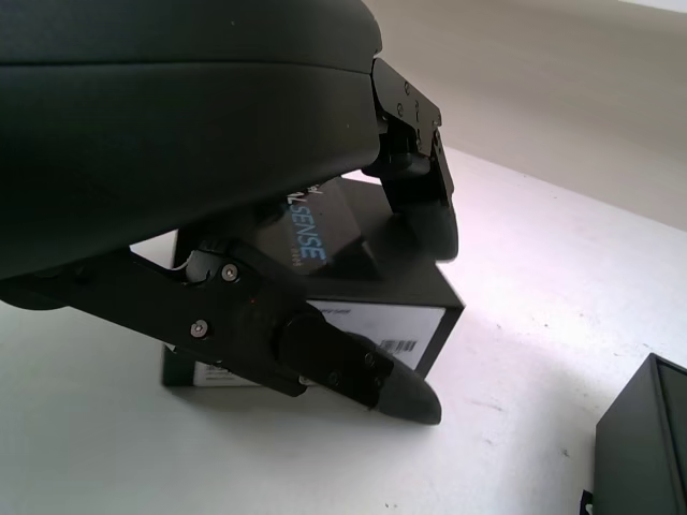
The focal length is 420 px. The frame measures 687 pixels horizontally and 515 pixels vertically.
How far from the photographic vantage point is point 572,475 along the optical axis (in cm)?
10.2
